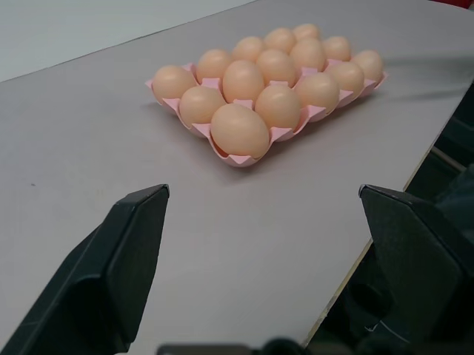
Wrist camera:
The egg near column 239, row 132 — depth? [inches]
8.6in.
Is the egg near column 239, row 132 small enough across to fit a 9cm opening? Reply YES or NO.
YES.
